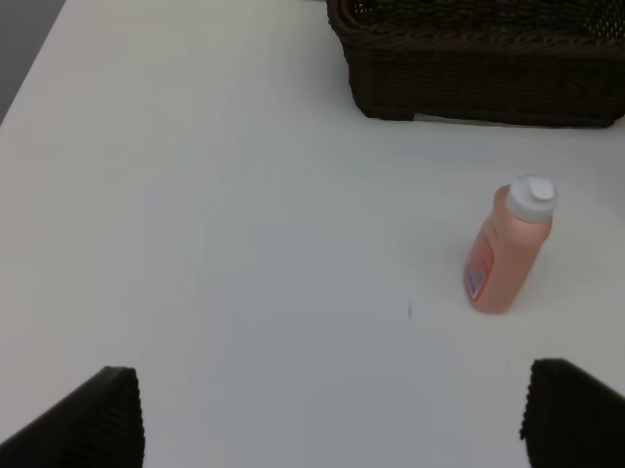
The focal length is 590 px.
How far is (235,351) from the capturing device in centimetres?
39.2

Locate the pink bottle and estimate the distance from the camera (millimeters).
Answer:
(508, 248), 350 millimeters

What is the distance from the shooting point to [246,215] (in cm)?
46.3

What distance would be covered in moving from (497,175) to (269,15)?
303 mm

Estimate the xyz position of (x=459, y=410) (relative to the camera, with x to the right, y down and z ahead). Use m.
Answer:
(0.088, 0.108, 0.369)

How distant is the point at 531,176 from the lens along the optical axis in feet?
1.115

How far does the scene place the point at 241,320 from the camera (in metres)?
0.406

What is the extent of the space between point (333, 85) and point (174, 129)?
0.510 feet

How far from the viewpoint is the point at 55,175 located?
1.579ft

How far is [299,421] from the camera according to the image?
36.4cm

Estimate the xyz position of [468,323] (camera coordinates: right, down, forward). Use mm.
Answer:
(103, 59, 408)

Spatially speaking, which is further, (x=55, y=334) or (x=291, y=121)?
(x=291, y=121)

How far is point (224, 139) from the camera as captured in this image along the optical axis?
0.515m

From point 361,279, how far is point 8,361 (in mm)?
239

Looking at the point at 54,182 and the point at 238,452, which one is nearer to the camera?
the point at 238,452

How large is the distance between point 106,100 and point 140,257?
183 millimetres

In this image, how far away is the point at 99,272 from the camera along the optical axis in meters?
0.426

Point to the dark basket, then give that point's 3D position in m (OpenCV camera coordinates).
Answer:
(479, 67), at (0.126, -0.132, 0.463)

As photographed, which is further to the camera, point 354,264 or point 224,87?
point 224,87
